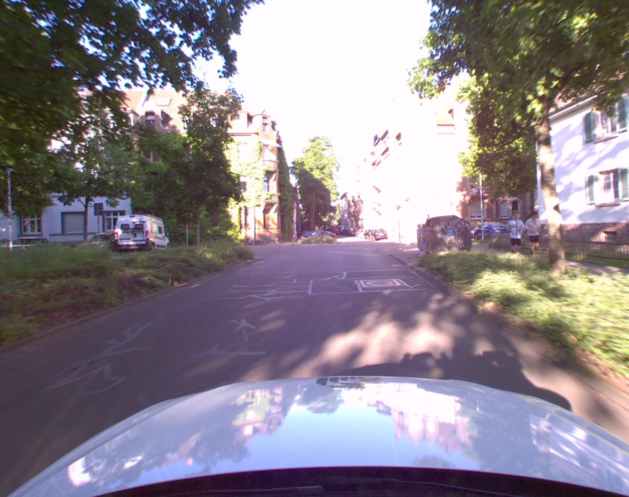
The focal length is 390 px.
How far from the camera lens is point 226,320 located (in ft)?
23.3

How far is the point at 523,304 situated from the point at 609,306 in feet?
4.52

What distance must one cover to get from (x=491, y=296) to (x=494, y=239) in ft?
47.9

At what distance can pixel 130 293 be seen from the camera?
9.53m

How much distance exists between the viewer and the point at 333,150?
63.7 meters

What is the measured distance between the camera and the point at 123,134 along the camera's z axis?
9577 mm

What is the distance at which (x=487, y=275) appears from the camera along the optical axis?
767 centimetres

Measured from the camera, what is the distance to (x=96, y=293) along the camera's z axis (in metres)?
8.32

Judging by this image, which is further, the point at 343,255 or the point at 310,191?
the point at 310,191

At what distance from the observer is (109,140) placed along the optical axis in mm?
9315

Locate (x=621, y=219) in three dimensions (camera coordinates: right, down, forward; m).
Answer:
(12.68, -1.18, 15.34)

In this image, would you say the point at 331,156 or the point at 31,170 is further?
the point at 331,156

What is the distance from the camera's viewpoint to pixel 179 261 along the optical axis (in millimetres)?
12829

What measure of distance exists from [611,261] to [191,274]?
42.2 feet

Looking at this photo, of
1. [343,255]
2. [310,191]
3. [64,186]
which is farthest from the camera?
[310,191]

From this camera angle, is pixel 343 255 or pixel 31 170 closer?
pixel 31 170

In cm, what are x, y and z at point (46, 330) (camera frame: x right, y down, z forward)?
(-416, 125, 659)

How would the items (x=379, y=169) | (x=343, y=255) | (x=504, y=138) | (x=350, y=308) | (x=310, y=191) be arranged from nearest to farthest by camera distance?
1. (x=350, y=308)
2. (x=504, y=138)
3. (x=343, y=255)
4. (x=379, y=169)
5. (x=310, y=191)

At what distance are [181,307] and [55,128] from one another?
4.17 meters

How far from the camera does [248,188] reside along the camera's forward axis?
4078 cm

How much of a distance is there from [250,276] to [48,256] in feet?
27.6

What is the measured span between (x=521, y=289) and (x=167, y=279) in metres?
9.02

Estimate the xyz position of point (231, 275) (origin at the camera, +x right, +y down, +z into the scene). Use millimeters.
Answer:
(-2828, 908, 14080)
